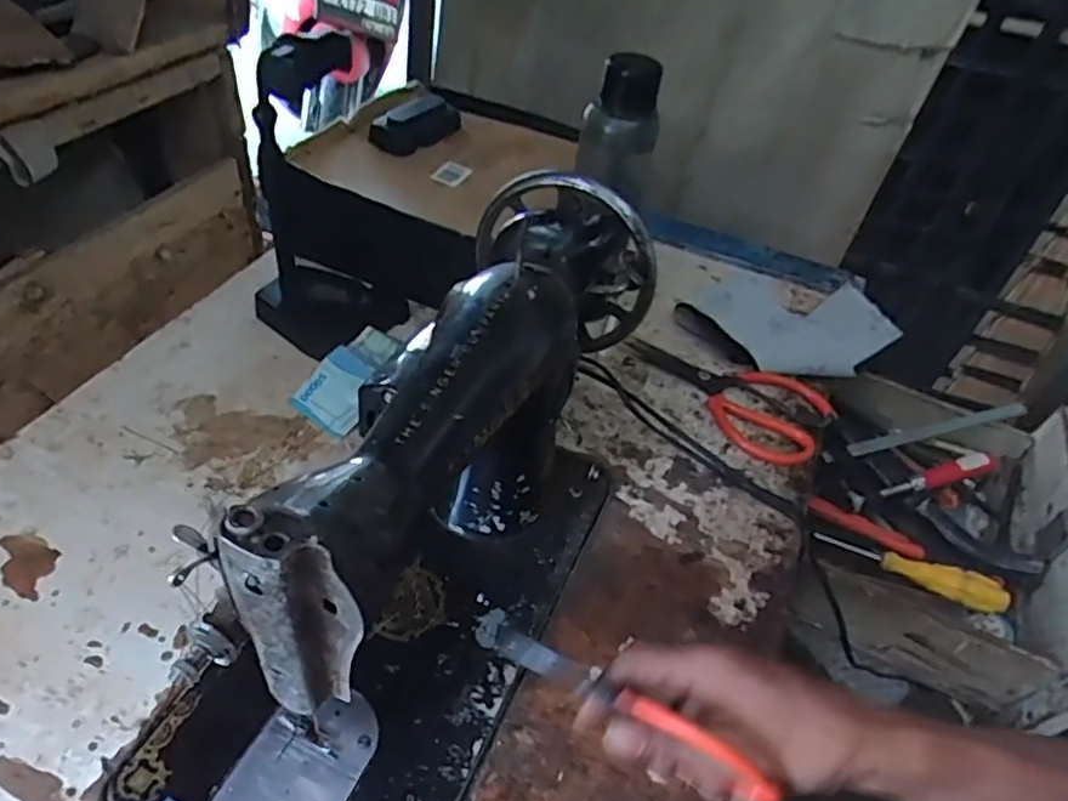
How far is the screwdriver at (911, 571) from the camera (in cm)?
65.2
